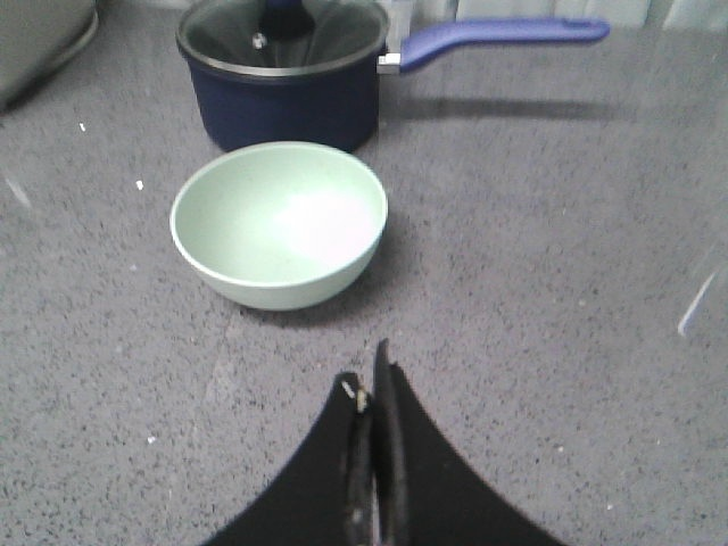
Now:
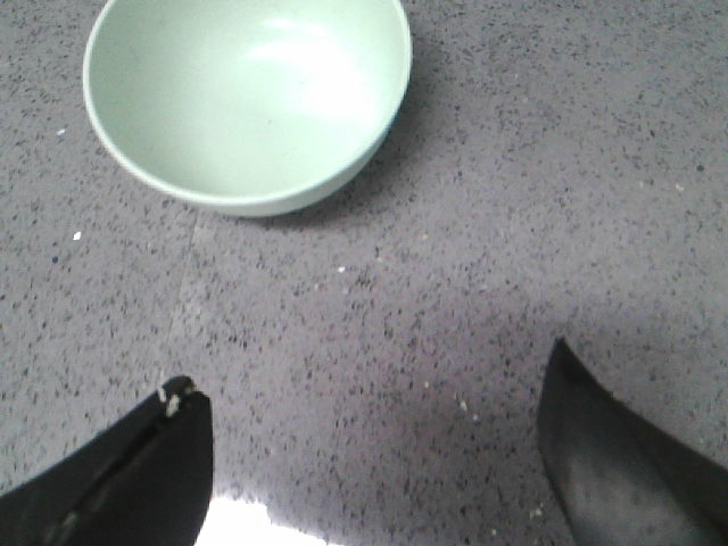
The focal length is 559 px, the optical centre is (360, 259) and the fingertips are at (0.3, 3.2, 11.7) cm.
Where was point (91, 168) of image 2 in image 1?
[153, 290]
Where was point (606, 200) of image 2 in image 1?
[531, 310]
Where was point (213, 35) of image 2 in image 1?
[252, 206]
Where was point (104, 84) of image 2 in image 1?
[182, 224]
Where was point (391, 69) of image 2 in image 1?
[374, 209]
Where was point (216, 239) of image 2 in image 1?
[244, 335]
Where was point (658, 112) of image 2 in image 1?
[561, 257]
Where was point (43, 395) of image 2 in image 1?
[96, 444]
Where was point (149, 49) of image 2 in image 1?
[210, 211]
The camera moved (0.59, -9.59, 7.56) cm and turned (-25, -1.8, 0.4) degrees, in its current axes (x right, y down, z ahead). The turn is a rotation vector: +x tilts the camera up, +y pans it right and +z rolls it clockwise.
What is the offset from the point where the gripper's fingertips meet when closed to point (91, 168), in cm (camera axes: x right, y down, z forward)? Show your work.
In image 1: (153, 290)
Lens distortion: small
Corrected for the turn = (153, 290) rotated by (25, 1.8, -0.4) degrees = (158, 38)
Parallax in y = 38 - 168 = -130 px
Pixels from centre = 38 - 259 = -221 px
Depth = (focal length * move down - pixels from centre * move ahead) / parallax = (559 * (-9.59) - (-221) * 7.56) / (-130) = (-5360.81 - (-1670.76)) / (-130) = -3690.05 / (-130) = 28.4 cm
Right of the camera ~ -13.5 cm
Down from the camera ~ -4.6 cm
Offset = (right, down, depth) - fingertips = (-13.5, -4.6, 28.4) - (0.3, 3.2, 11.7) = (-13.8, -7.8, 16.7) cm
Between the fingers? no
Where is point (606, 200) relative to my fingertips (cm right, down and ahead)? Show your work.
In image 1: (531, 310)
Lens distortion: small
Corrected for the turn = (531, 310) rotated by (25, 1.8, -0.4) degrees = (561, 56)
Parallax in y = 56 - 200 = -144 px
Pixels from centre = 56 - 259 = -203 px
Depth = (focal length * move down - pixels from centre * move ahead) / parallax = (559 * (-9.59) - (-203) * 7.56) / (-144) = (-5360.81 - (-1534.68)) / (-144) = -3826.13 / (-144) = 26.6 cm
Right of the camera = (x - centre x) * depth / focal length = (606 - 360) * 26.6 / 559 = 11.7 cm
Down from the camera = (y - centre y) * depth / focal length = (200 - 259) * 26.6 / 559 = -2.8 cm
Offset = (right, down, depth) - fingertips = (11.7, -2.8, 26.6) - (0.3, 3.2, 11.7) = (11.4, -6.0, 14.9) cm
Between the fingers? no
